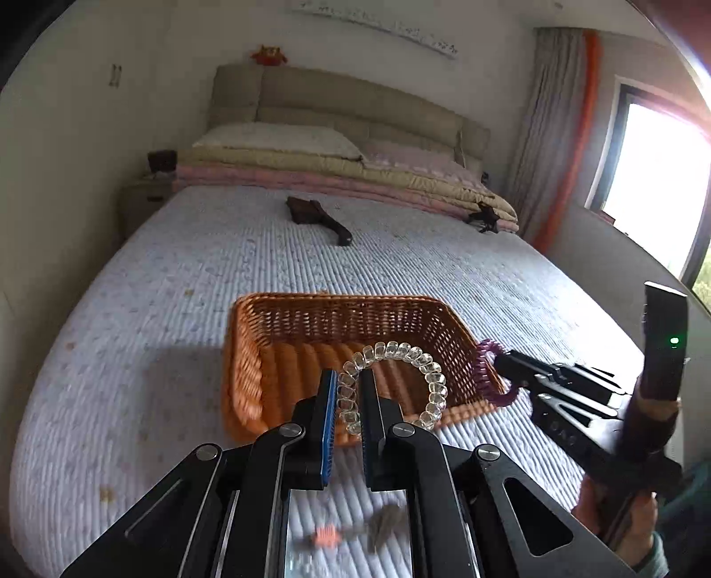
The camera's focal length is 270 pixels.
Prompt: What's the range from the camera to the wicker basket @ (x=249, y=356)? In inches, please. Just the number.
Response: 10.7

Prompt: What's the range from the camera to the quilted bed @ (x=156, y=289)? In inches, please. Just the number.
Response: 14.3

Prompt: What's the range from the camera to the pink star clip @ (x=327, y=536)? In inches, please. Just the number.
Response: 6.5

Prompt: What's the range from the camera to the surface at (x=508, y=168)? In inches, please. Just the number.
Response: 72.9

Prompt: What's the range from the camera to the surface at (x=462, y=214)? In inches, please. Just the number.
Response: 48.4

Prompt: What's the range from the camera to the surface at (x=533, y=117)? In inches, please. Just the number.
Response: 58.0

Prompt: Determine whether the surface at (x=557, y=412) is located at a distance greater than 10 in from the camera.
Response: No

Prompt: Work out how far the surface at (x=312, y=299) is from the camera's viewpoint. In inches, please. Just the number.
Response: 13.0

